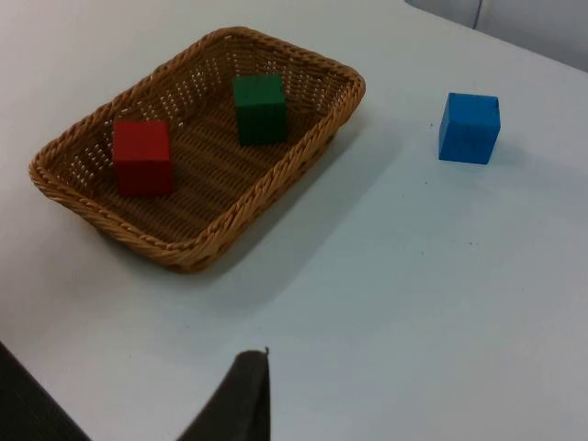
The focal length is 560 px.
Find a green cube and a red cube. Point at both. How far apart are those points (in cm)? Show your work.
Green cube: pixel (260, 100), depth: about 54.5 cm
Red cube: pixel (141, 160), depth: about 49.2 cm
Gap in the image plane: about 12.0 cm
Depth gap = 54.5 - 49.2 = 5.3 cm
Straight-line distance = sqrt(gap in the image plane^2 + depth gap^2) = sqrt(12.0^2 + 5.3^2) = 13.1 cm
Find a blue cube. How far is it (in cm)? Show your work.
Position in the image: (470, 124)
Edges: (466, 162), (473, 95)
Span in the image = sqrt((473 - 466)^2 + (162 - 95)^2) = 67 px
True span: about 6.6 cm
Distance = focal length * true span / span in the image = 560 * 6.6 / 67 = 55.2 cm
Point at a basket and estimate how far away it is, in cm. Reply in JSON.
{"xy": [227, 181], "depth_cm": 54.7}
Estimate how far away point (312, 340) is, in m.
0.441
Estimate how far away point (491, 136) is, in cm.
54.7
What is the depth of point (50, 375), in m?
0.422
